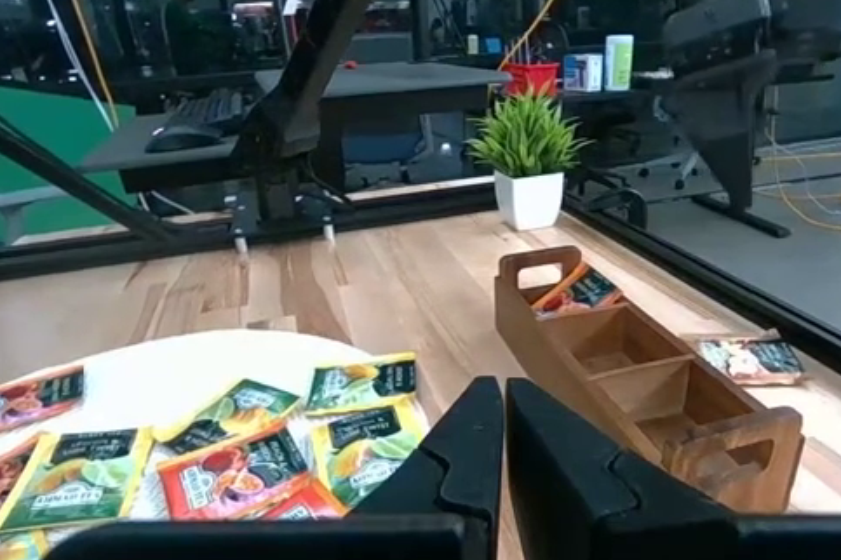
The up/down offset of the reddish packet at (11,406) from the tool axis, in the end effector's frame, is 15 cm down.
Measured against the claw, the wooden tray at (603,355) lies right.
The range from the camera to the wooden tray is 41 cm.
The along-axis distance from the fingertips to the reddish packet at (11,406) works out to 25 cm.
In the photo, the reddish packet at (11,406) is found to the left of the gripper.
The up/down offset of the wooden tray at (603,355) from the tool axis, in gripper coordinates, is 12 cm down.
